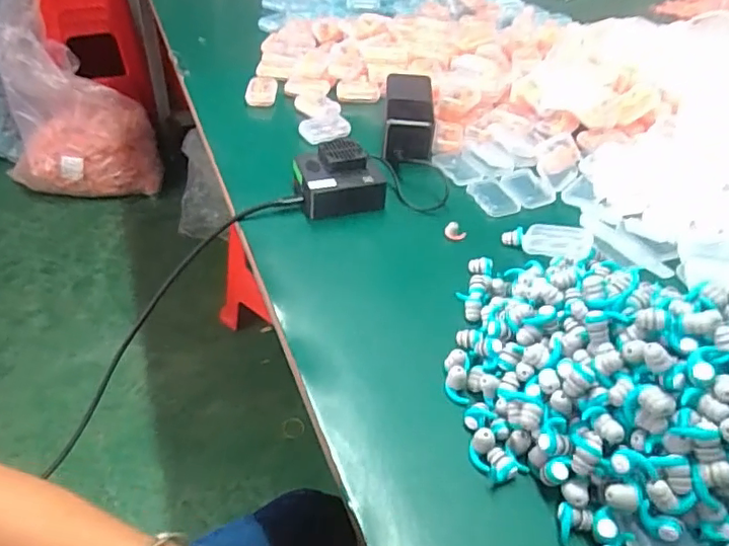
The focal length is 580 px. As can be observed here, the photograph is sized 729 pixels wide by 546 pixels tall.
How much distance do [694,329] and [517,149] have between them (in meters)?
0.34

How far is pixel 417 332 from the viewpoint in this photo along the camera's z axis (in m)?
0.46

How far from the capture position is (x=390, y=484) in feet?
1.18

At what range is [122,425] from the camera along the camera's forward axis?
47.10 inches

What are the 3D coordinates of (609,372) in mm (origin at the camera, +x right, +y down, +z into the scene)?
(146, 59, 359)

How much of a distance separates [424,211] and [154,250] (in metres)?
1.37

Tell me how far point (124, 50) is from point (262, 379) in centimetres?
143.6

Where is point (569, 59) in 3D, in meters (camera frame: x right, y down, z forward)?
(0.261, -0.275, 0.748)

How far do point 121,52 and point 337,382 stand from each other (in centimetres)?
204.4

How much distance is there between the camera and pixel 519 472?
372mm

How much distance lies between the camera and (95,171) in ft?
5.89

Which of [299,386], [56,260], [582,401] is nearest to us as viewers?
[582,401]

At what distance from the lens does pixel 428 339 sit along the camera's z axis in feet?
1.49

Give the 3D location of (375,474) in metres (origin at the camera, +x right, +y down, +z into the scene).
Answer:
(0.006, 0.124, 0.364)

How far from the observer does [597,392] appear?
35.9cm

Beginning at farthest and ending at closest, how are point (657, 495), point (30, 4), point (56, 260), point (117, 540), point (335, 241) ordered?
point (30, 4)
point (56, 260)
point (335, 241)
point (657, 495)
point (117, 540)

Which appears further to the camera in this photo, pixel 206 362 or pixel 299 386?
pixel 206 362

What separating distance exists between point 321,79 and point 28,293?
45.76 inches

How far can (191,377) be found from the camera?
51.99 inches

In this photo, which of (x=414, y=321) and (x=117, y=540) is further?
(x=414, y=321)

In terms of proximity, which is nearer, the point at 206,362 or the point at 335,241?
the point at 335,241

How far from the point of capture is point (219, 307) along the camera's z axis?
1.46m

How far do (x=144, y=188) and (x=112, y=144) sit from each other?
0.17 m
